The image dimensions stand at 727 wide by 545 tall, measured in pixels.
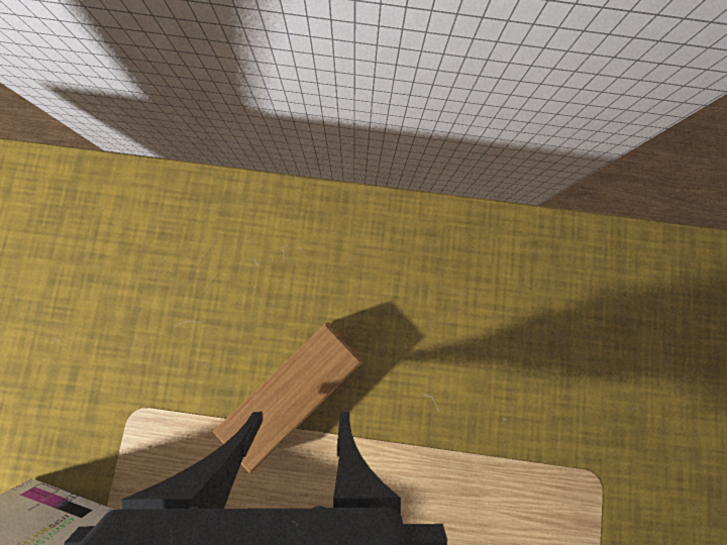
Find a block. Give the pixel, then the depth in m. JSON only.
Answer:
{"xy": [293, 393], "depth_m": 0.184}

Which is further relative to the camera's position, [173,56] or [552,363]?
[173,56]

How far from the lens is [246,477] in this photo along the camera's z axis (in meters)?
0.203

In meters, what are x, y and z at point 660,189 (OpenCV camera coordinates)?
(0.952, -0.267, 1.064)

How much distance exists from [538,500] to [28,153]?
1.325ft

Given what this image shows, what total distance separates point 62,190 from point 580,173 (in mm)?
585

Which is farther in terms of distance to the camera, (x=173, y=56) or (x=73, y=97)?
(x=73, y=97)

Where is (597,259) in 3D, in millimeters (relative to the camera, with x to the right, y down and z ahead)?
(161, -9, 228)

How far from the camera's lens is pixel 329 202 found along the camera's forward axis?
0.228 m

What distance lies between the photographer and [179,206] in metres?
0.224

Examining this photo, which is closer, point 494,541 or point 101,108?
point 494,541

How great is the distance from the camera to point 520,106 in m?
0.357

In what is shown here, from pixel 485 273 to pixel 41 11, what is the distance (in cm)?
45.7

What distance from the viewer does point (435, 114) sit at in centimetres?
38.8

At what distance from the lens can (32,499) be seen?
0.186 m

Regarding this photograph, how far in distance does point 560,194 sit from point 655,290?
964mm

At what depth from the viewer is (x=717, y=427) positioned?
21.6cm

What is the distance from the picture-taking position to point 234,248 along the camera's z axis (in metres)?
0.222
